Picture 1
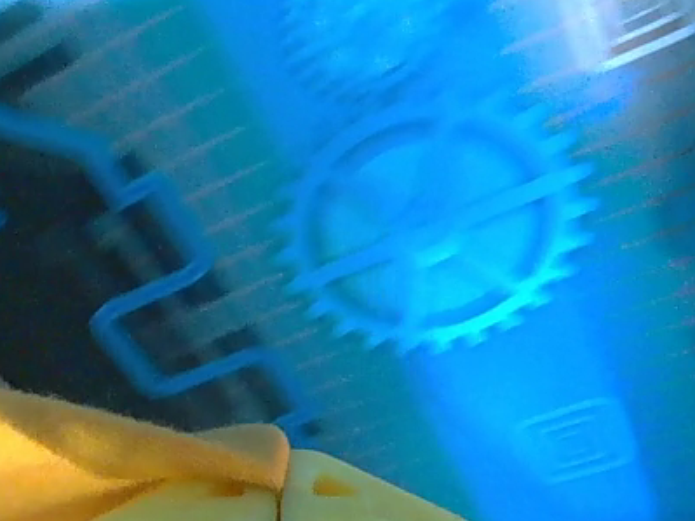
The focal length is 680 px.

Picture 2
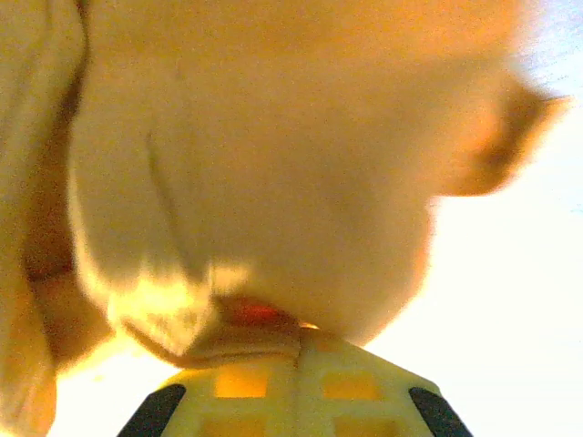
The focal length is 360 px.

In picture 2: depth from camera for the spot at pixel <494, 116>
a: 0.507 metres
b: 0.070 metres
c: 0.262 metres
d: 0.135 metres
d
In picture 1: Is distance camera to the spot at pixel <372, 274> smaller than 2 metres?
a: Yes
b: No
a
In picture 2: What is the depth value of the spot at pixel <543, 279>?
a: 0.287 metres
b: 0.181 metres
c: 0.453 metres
b
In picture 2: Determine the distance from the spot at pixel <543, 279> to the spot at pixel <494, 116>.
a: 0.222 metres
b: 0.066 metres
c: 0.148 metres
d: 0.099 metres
d
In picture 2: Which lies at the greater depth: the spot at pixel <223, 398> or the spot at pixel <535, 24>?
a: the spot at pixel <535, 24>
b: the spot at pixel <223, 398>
a
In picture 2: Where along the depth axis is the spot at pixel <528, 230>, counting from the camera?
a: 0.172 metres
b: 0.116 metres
a
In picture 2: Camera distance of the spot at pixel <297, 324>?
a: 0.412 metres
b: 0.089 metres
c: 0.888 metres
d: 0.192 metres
b
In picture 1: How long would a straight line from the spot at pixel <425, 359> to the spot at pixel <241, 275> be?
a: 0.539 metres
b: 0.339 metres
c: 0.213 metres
c
